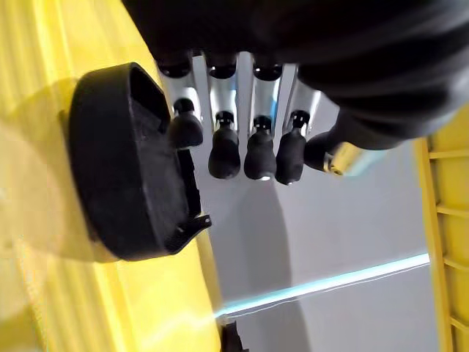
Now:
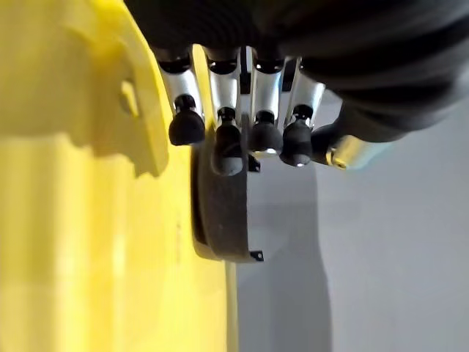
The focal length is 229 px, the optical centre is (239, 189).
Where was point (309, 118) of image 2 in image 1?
on the gripper
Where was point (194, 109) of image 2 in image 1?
on the gripper
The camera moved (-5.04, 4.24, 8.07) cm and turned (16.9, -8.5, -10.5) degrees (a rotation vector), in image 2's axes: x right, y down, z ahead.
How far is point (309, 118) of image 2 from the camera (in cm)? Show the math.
In image 1: it moves with the camera, so can't triangulate
Estimated depth ≈ 10.7 cm
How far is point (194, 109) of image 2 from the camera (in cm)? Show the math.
In image 1: it moves with the camera, so can't triangulate
Estimated depth ≈ 11.3 cm
